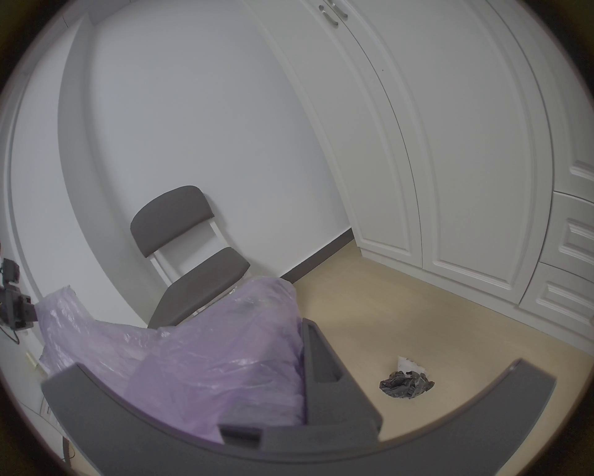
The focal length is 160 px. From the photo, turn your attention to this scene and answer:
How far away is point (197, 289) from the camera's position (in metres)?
0.424

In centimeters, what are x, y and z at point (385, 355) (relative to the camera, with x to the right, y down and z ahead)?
(29.5, 38.8, 41.8)

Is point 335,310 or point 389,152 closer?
point 389,152

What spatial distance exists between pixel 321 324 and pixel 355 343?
177 mm

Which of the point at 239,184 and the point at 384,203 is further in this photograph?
the point at 239,184

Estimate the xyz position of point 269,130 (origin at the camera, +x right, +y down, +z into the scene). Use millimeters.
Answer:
(-149, -596, 765)

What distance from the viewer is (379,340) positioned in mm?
477

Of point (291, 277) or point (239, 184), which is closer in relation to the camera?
point (239, 184)

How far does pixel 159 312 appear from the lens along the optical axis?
0.393 metres

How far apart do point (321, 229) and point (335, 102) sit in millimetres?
714

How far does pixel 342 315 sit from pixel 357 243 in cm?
41.8

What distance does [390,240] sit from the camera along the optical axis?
2.107 ft

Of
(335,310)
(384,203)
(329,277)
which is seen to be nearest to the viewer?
(384,203)

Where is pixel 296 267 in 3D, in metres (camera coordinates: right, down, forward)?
(0.000, 0.176, 1.003)

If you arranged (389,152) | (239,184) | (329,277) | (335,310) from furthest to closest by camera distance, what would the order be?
1. (329,277)
2. (239,184)
3. (335,310)
4. (389,152)

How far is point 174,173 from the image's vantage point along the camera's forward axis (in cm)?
62.0

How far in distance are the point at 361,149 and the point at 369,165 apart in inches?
2.68

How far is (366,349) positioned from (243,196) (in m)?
0.864

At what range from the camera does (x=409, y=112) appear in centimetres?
29.8

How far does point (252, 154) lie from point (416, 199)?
0.766 m

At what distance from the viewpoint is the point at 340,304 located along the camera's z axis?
0.705 m

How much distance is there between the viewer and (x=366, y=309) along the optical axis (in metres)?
0.617

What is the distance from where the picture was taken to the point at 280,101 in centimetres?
74.9
